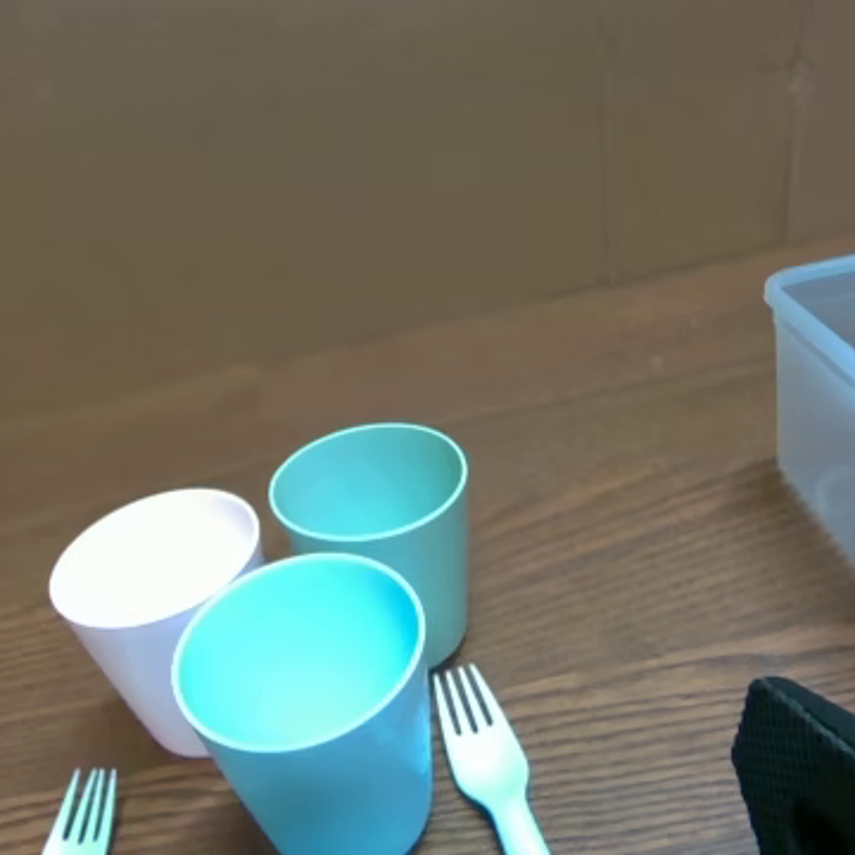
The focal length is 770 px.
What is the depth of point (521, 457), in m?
0.433
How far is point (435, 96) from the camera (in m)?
0.532
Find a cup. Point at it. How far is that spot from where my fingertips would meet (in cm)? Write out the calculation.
Where the fingertips would meet: at (358, 703), depth ≈ 9.5 cm
Cup: at (165, 549), depth ≈ 30.3 cm
Forward = object depth − fingertip depth = 30.3 − 9.5 = 20.8 cm
Right of the fingertips ≈ -7.8 cm
Down from the fingertips ≈ 1.3 cm
Distance = √(forward² + right² + down²) = √(20.8² + (-7.8)² + 1.3²) = 22.3 cm
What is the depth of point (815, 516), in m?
0.347
